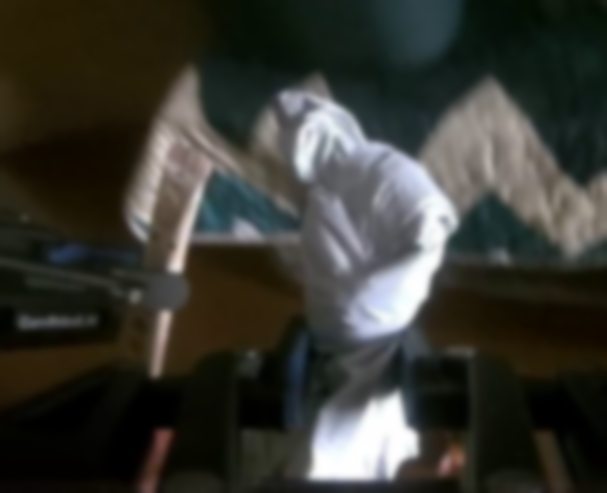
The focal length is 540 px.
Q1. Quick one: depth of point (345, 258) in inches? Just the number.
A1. 5

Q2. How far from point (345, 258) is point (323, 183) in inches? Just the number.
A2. 1

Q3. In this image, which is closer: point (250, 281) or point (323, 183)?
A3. point (323, 183)

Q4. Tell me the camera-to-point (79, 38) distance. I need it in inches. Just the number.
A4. 38

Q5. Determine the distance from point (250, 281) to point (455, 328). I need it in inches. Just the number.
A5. 12

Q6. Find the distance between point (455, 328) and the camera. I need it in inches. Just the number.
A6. 27

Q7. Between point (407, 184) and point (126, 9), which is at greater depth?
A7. point (126, 9)

